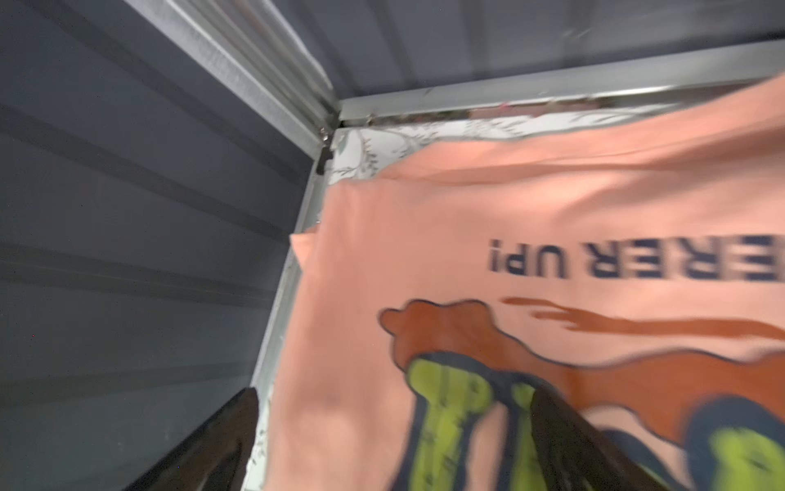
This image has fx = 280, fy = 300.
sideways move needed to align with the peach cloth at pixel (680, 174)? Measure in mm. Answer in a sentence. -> The TCP must translate sideways to align with the peach cloth at pixel (680, 174), by 119 mm right.
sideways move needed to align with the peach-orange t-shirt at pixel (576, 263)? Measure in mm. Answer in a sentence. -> The TCP must translate sideways to align with the peach-orange t-shirt at pixel (576, 263), by 79 mm right.
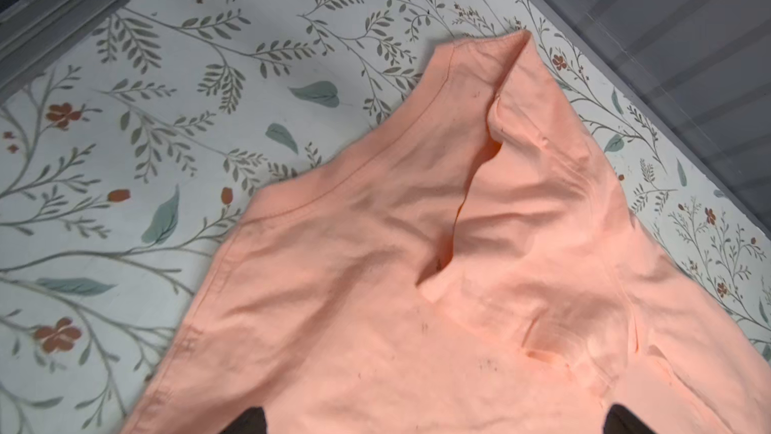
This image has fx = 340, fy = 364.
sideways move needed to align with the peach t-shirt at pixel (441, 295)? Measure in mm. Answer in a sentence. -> The TCP must translate sideways to align with the peach t-shirt at pixel (441, 295), by 8 mm right.
